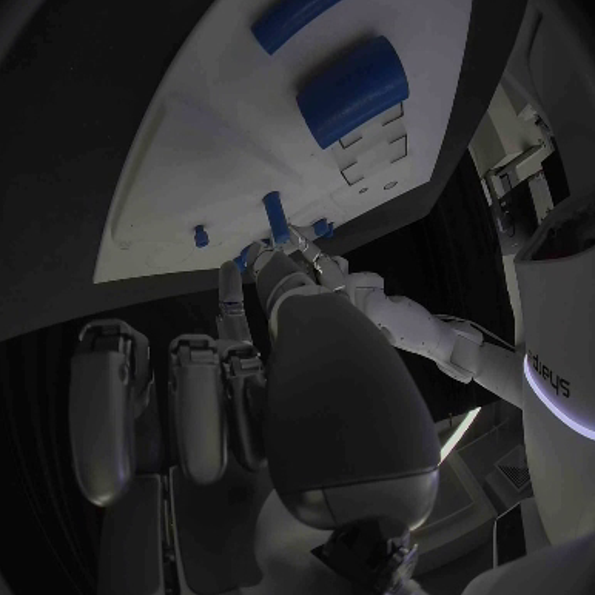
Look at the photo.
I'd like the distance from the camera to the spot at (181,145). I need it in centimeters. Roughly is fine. Its depth is about 9 cm.
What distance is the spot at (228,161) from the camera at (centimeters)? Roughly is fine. About 12 cm.
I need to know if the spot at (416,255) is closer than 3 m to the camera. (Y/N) Y
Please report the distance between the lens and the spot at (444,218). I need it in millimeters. Looks like 1172 mm.
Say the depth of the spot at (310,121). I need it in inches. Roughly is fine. 4 in.
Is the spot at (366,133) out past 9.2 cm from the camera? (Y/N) Y
